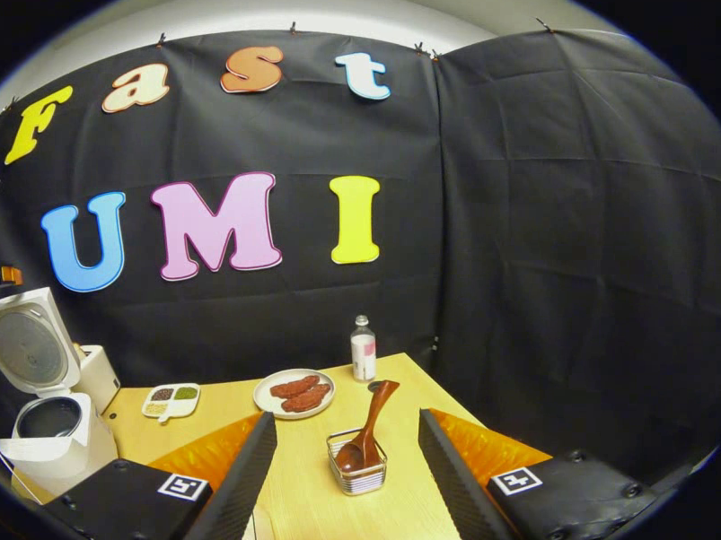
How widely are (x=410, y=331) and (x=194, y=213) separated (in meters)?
0.837

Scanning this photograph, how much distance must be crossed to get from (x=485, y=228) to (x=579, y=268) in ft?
1.183

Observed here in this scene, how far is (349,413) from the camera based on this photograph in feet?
1.785

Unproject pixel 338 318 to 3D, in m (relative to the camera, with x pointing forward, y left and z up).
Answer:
(0.891, 0.067, -0.174)

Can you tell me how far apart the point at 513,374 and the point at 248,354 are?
861 mm

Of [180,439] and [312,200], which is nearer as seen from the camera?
[180,439]

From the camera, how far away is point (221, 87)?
2.165 ft

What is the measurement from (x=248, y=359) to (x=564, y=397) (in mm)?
1008

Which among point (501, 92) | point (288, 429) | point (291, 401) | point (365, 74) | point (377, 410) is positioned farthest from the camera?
point (365, 74)

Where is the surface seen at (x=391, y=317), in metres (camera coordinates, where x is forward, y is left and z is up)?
(0.967, -0.109, -0.185)

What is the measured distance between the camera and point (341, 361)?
910 millimetres

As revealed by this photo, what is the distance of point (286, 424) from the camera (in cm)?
51.2

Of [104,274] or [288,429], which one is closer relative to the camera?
[288,429]

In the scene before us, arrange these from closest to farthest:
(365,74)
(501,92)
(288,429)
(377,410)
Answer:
(377,410), (288,429), (501,92), (365,74)

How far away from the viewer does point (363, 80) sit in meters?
0.866

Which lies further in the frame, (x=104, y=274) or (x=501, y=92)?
(x=501, y=92)

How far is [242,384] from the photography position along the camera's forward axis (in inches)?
26.60

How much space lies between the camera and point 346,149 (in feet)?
2.794

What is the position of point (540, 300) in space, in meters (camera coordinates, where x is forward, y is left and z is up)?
(0.742, -0.548, -0.093)

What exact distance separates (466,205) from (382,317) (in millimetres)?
539

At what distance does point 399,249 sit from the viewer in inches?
37.45

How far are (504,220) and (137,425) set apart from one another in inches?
48.85

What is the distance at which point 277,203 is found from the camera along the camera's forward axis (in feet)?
2.562
